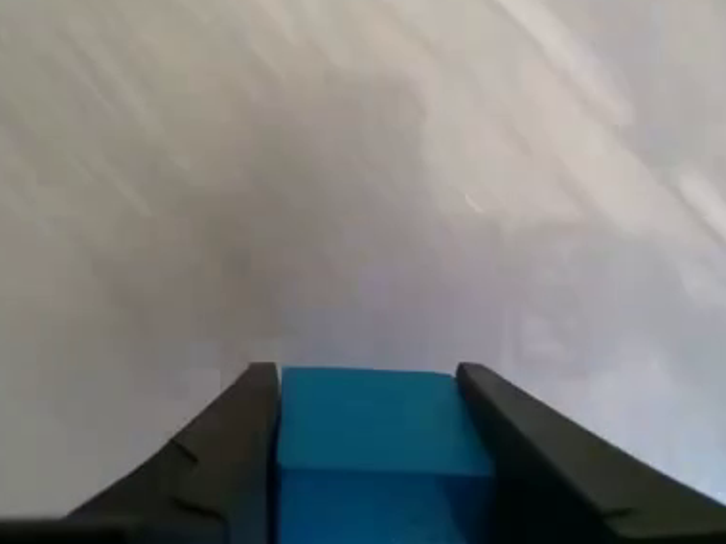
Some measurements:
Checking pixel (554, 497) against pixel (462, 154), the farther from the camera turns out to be pixel (462, 154).
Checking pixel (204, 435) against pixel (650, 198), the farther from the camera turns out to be pixel (650, 198).
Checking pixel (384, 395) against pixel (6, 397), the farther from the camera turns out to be pixel (6, 397).
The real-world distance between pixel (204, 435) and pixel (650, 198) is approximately 94 mm.
